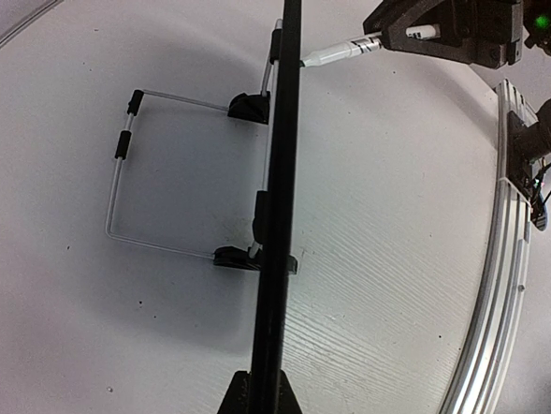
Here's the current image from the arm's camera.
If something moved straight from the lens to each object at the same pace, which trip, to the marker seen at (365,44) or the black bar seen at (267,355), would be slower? the marker
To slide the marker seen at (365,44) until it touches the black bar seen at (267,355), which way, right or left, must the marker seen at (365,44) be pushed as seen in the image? left
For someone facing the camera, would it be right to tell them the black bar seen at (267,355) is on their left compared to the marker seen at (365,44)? no
